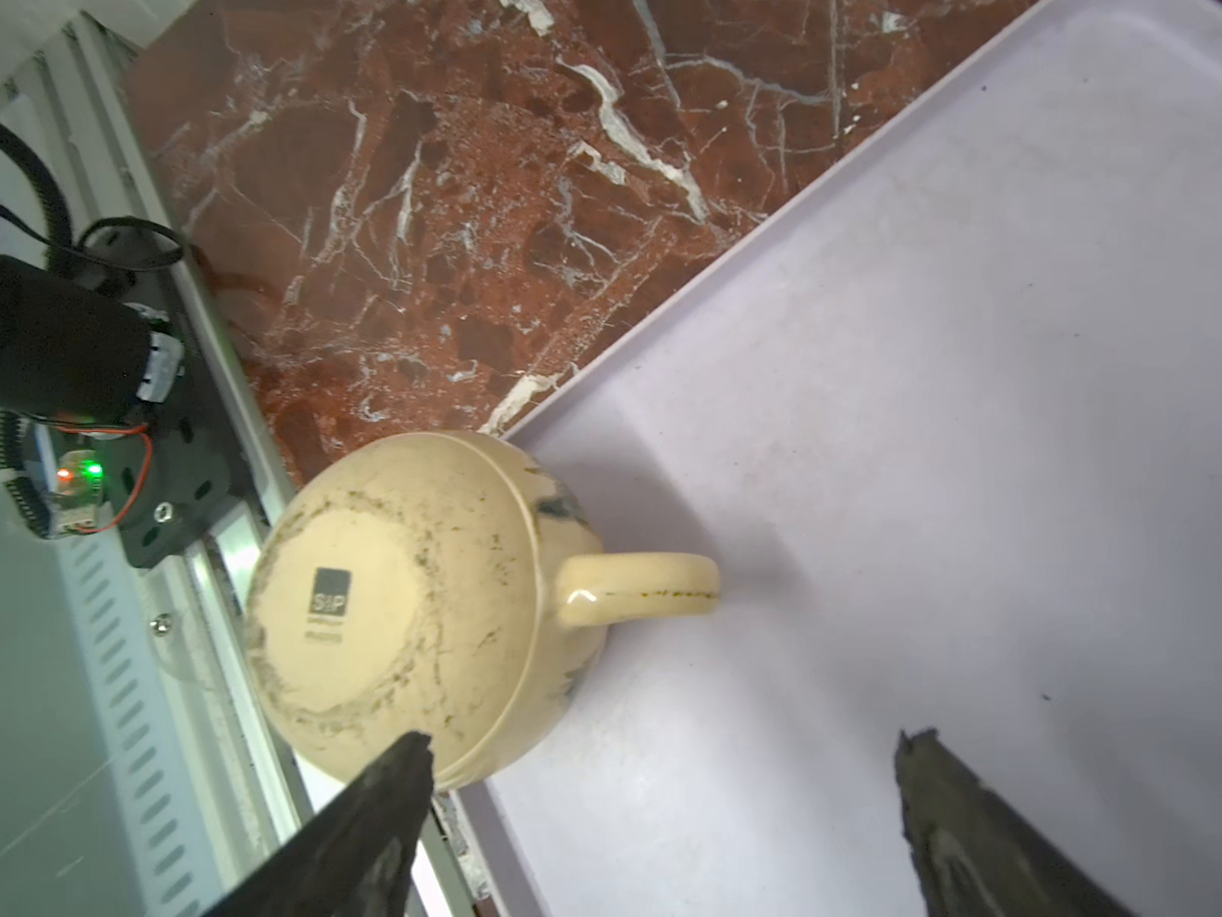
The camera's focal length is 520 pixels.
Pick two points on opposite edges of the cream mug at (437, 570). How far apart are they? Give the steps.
True span ≈ 9.0 cm
Opposite edges: (349, 455), (555, 724)
Span in pixels = √((555 - 349)² + (724 - 455)²) = 339 px
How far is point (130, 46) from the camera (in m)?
0.404
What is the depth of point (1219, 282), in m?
0.177
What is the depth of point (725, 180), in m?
0.232
